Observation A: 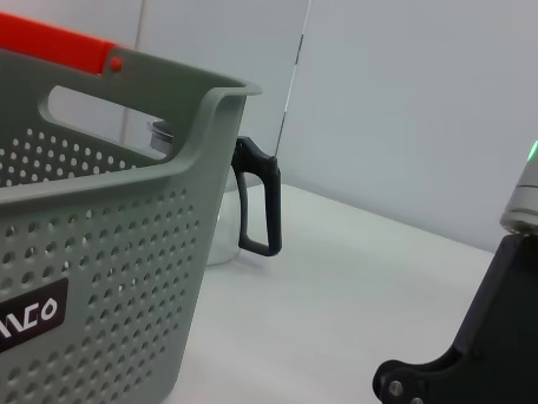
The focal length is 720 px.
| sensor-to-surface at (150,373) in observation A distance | 39 cm. |
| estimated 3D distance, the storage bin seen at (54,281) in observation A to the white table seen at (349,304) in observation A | 40 cm. |
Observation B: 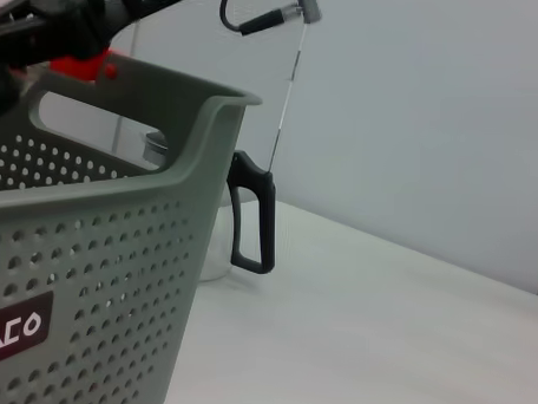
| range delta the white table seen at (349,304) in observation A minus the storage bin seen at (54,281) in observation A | 37 cm. |
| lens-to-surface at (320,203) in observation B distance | 101 cm. |
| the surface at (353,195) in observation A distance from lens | 101 cm. |
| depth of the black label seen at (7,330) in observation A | 27 cm. |
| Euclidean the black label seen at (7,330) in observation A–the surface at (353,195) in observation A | 77 cm. |
